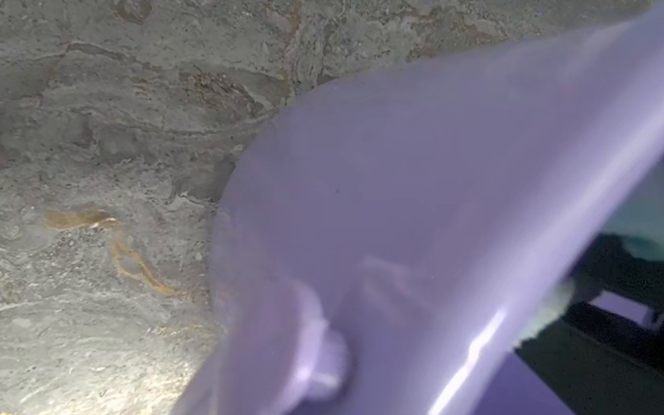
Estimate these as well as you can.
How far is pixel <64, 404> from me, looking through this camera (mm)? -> about 208 mm
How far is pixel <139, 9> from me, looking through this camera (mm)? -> about 213 mm
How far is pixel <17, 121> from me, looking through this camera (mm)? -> about 197 mm
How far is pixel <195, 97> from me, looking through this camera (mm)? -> about 224 mm
